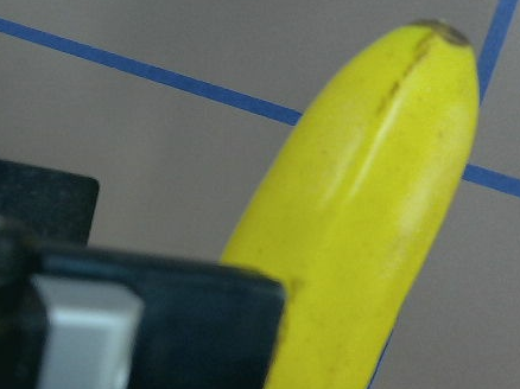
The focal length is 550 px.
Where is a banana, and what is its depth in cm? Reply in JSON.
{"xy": [343, 217], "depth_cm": 11.5}
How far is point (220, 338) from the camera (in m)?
0.084
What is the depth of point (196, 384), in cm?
8.2
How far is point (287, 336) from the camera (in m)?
0.113
